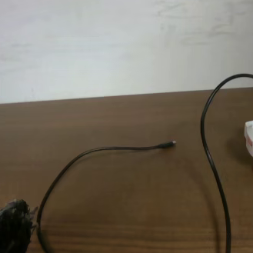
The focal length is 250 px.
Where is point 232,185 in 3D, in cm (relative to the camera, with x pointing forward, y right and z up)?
(32.8, 14.5, -8.1)

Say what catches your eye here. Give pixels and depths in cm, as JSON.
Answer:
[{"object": "pale wall", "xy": [138, 39], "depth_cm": 57.2}]

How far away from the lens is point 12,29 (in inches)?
23.78

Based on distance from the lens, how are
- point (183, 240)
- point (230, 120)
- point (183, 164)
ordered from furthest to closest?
point (230, 120)
point (183, 164)
point (183, 240)

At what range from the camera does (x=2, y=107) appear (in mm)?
685

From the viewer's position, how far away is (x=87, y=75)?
0.636 metres

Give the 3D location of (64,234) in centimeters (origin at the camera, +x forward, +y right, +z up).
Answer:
(30.6, -7.3, -12.8)

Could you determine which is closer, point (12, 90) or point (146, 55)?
point (146, 55)

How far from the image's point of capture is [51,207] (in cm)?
34.7

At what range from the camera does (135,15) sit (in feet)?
1.796

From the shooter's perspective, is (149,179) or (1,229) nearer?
(1,229)

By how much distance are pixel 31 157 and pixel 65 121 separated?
0.127 m

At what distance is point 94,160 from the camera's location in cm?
42.7

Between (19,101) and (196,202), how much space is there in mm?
567

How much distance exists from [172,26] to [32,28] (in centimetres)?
32.5

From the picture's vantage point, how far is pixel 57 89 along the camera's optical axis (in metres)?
0.667

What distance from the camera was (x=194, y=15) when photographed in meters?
0.528

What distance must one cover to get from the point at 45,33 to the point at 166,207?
1.609 ft
